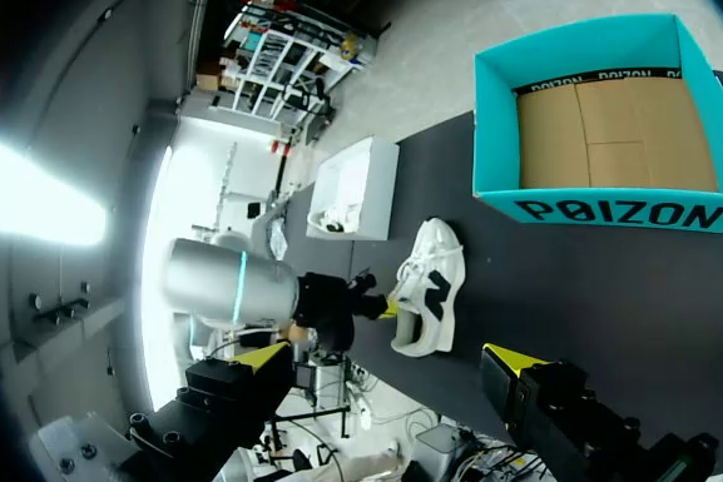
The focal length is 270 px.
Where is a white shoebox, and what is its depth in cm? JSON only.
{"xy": [353, 178], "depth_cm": 91.0}
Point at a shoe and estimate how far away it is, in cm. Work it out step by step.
Pixel: (431, 273)
Opposite edges: (414, 355), (439, 219)
Span in pixels = sqrt((439 - 414)^2 + (355 - 219)^2) = 138 px
Physical span: about 27.9 cm
Depth = focal length * physical span / span in pixels = 270 * 27.9 / 138 = 54.6 cm
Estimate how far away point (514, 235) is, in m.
0.445
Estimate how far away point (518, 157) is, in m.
0.429
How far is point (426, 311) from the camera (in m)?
0.486
